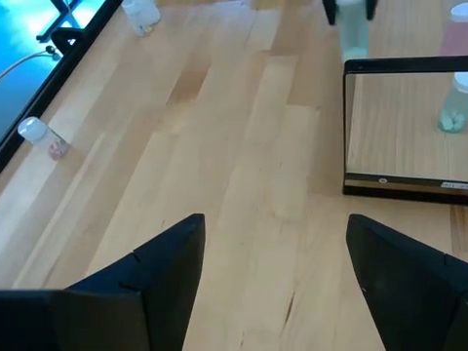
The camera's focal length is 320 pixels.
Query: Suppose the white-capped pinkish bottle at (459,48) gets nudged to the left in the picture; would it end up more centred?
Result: yes
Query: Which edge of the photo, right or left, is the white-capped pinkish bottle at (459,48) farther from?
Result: left
